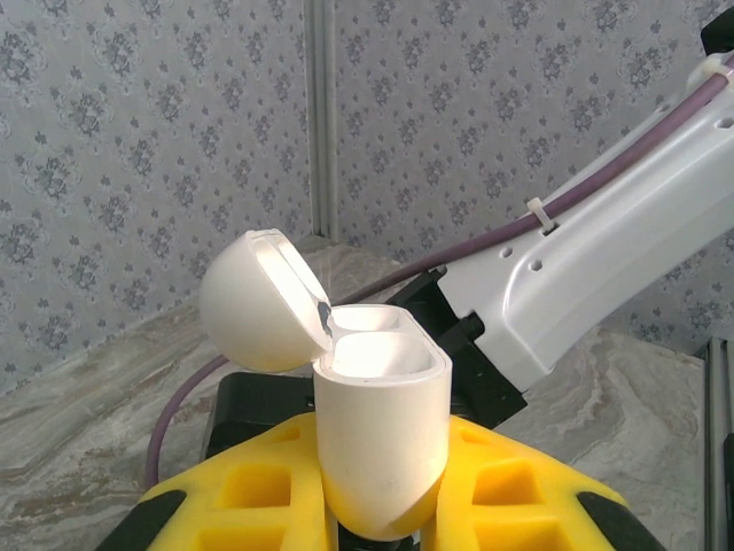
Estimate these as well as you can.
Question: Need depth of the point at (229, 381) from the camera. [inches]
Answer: 9.2 inches, roughly.

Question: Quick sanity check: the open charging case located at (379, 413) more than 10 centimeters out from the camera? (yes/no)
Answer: no

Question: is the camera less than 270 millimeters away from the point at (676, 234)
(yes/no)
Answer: yes

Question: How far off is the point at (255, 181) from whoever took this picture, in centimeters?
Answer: The camera is 81.3 centimeters from the point at (255, 181).

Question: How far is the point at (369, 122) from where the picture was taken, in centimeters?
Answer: I'd say 85.3 centimeters.

